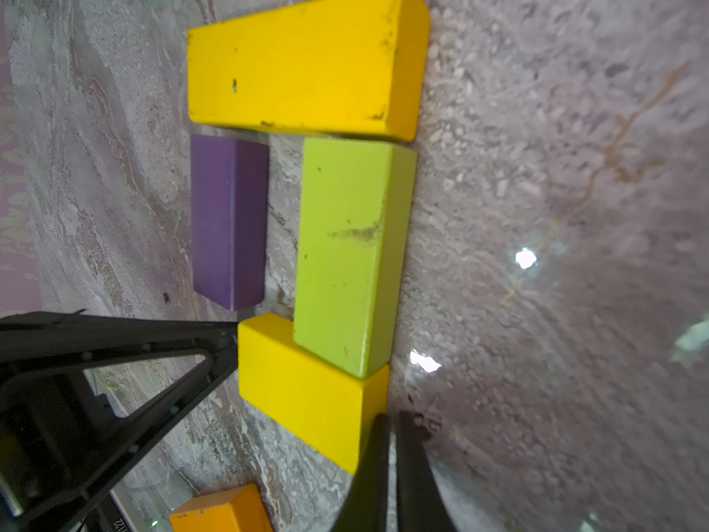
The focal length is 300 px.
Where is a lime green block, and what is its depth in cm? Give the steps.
Pixel: (358, 174)
Opposite edges: (345, 370), (361, 141)
Size in the image = √((361 − 345)² + (370 − 141)²) = 230 px
Physical size ≈ 6.0 cm
Distance = focal length × physical size / size in the image = 300 × 6.0 / 230 = 7.8 cm
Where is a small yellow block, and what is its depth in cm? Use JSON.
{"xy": [323, 403], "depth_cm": 9.4}
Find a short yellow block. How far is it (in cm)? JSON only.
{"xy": [320, 65], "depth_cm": 7.8}
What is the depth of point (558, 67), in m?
0.064
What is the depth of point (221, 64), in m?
0.100
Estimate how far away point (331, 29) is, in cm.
7.5
